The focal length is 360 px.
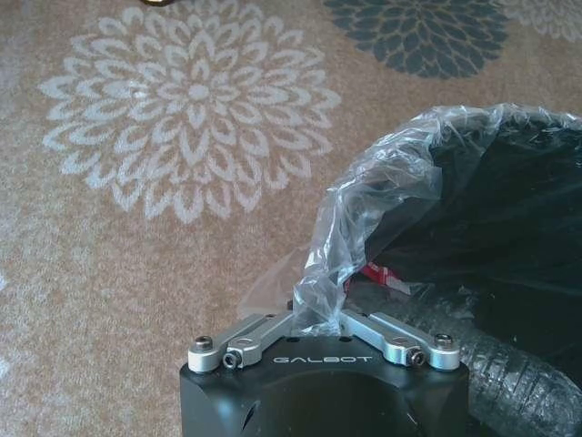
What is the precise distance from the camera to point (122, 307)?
434 millimetres

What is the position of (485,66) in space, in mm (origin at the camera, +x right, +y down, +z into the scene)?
(362, -297, 668)

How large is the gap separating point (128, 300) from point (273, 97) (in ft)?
1.217

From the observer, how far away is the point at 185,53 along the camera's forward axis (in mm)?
590

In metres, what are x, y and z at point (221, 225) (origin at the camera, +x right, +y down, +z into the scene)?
(-0.097, 0.002, 0.488)

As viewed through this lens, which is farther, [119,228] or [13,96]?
[13,96]

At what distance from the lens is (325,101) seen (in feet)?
1.933

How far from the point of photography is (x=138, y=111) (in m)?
0.538

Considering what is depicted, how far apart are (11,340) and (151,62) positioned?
0.438 meters

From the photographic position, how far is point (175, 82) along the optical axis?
0.566 meters

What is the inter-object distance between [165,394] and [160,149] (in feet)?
1.069

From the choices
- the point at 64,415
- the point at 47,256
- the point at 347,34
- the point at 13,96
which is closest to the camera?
the point at 64,415

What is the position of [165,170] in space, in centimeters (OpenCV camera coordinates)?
(-18.1, -7.5, 50.7)

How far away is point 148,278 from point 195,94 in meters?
0.296

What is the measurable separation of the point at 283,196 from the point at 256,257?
0.098 m

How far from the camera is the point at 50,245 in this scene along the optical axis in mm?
449

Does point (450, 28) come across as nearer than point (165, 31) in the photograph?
No

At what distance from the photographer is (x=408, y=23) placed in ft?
2.248

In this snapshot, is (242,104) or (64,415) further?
(242,104)

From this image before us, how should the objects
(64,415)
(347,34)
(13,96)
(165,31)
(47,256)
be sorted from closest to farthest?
(64,415), (47,256), (13,96), (165,31), (347,34)

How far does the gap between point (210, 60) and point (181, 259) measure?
0.342 m

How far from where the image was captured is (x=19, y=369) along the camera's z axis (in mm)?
396

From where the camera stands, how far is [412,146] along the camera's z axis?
0.180 m
